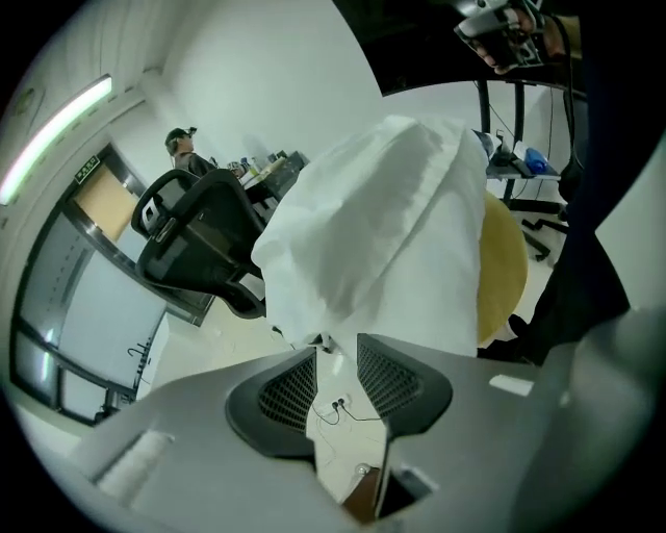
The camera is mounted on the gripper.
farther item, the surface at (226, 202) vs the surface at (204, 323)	The surface at (204, 323)
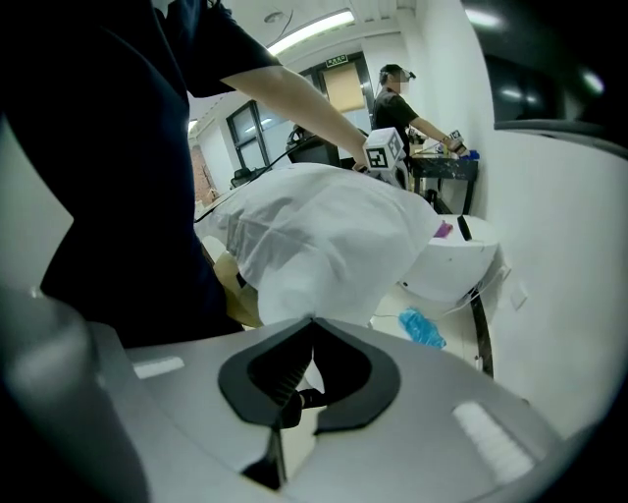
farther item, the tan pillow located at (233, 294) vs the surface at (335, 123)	The tan pillow located at (233, 294)
